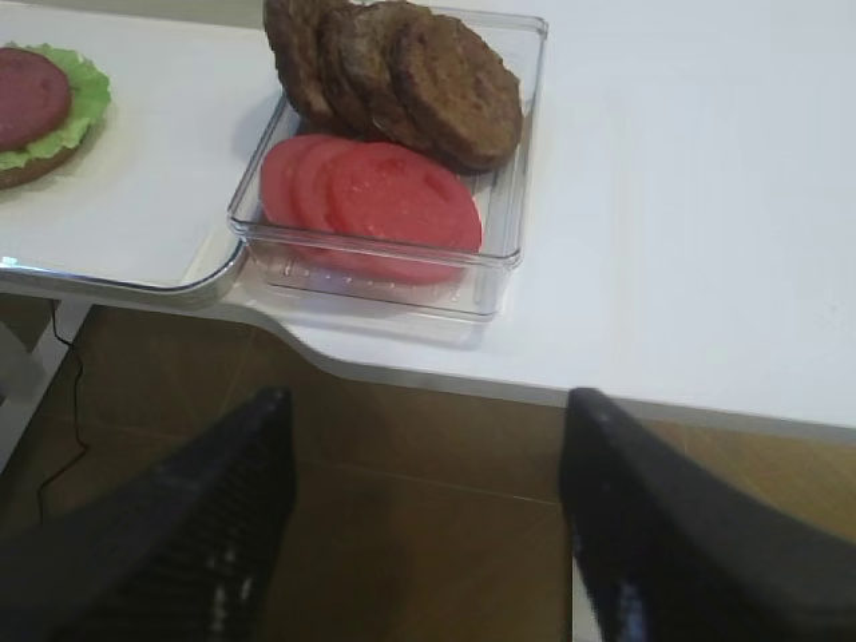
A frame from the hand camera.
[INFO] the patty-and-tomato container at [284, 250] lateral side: left
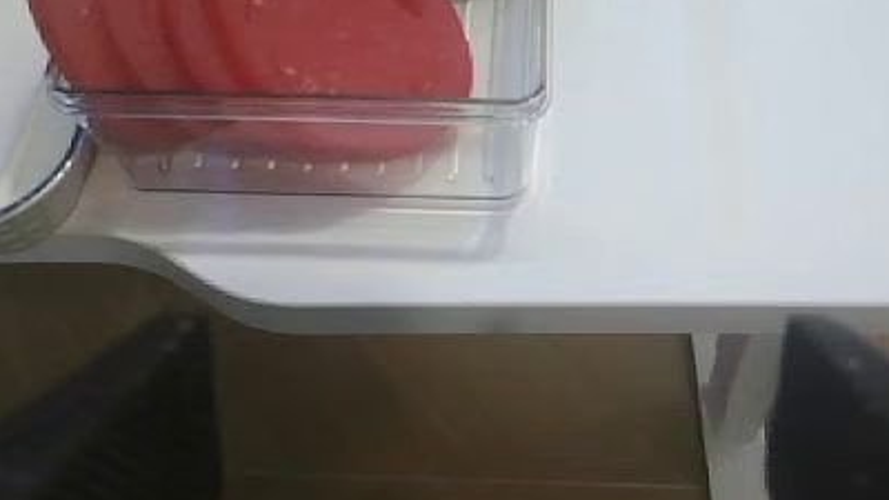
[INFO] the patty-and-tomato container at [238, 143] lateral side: left
